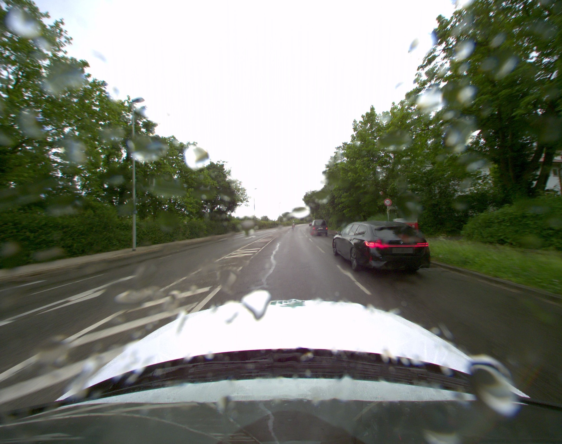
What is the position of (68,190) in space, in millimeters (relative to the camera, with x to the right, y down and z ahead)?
(-12709, -1766, 12357)

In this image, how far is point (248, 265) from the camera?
700cm

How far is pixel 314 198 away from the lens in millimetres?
50718

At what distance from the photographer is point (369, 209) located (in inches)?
861

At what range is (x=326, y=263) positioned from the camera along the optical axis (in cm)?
713

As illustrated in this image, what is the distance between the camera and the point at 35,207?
1113 cm

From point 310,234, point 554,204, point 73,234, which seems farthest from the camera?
point 310,234

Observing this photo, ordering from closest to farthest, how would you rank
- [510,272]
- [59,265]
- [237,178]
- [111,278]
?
[510,272]
[111,278]
[59,265]
[237,178]

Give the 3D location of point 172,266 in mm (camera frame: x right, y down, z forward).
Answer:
(-3876, 1576, 7252)

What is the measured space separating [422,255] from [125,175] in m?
19.4

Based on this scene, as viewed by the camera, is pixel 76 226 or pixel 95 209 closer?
pixel 76 226

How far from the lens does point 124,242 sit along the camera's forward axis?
48.7ft

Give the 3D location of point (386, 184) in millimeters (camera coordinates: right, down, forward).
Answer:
(9747, -3451, 20091)

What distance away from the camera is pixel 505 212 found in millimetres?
8483

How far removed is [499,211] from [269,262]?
966cm

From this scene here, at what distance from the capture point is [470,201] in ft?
54.5

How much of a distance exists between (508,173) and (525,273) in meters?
11.2

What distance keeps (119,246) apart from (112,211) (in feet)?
7.82

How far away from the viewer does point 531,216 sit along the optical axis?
24.9 feet

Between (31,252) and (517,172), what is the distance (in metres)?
24.9

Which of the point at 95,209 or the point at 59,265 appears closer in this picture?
the point at 59,265

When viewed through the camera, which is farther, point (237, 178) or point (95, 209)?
point (237, 178)

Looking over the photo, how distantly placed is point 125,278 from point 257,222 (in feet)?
175
